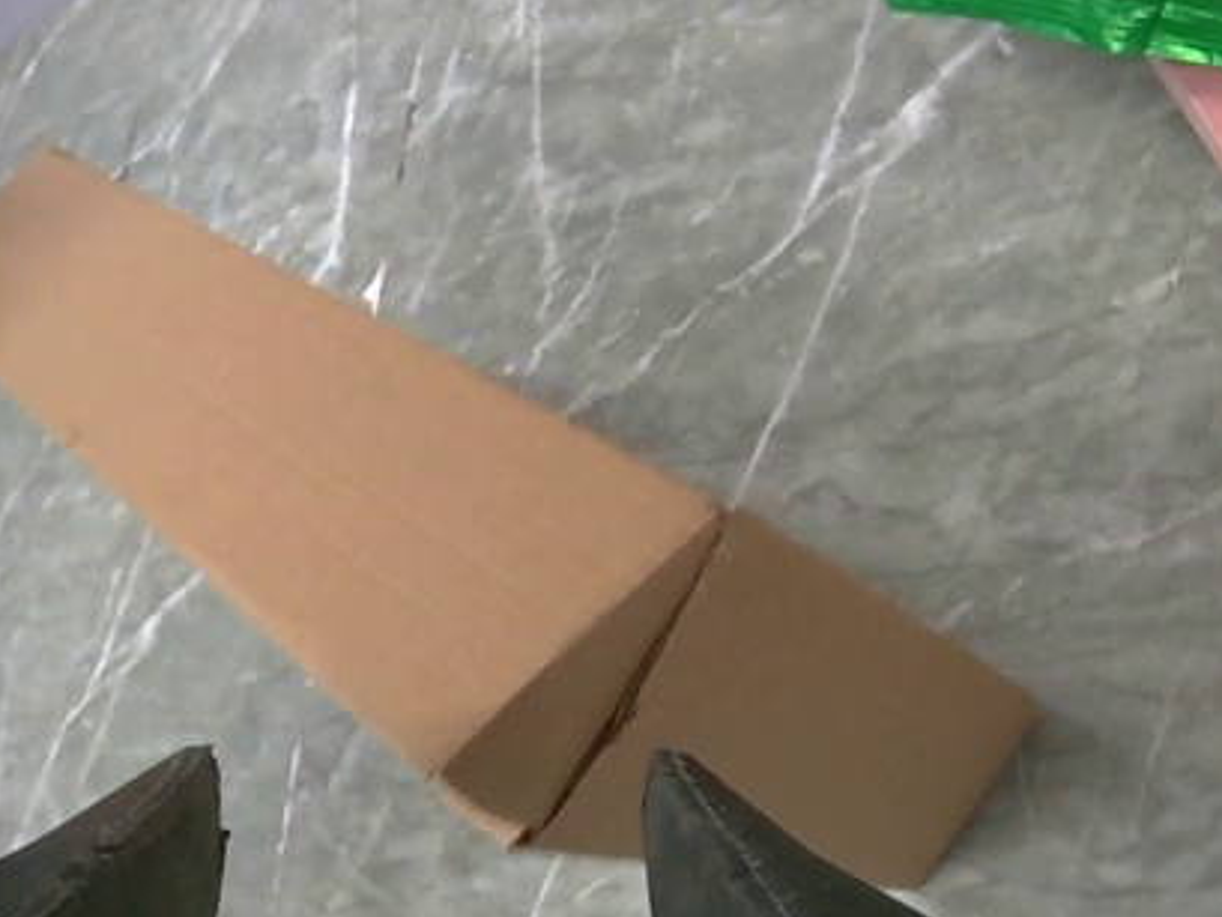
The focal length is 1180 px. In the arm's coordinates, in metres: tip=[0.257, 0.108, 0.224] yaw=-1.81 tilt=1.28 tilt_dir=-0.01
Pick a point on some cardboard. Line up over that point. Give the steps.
Cardboard: pixel (530, 607)
Going straight down, the gripper lands at: (951, 911)
Error right in the picture ≈ -0.002 m
Error up in the picture ≈ 0.032 m
Picture right, in the arm's axes = (cos(yaw), sin(yaw)) = (cos(-1.81), sin(-1.81)) = (-0.237, -0.972)
Picture up, in the arm's axes = (-sin(yaw), cos(yaw)) = (0.972, -0.237)
Move = error right × picture right + error up × picture up = -0.002 × (-0.237, -0.972) + 0.032 × (0.972, -0.237) = (0.032, -0.006) m
New position = tip + move = (0.257, 0.108) + (0.032, -0.006) = (0.289, 0.102) m
Length of the move = √(0.032² + (-0.006)²) = 0.033 m
Lined up before moving (within 0.02 m)? 0.033 ≥ 0.02, so no
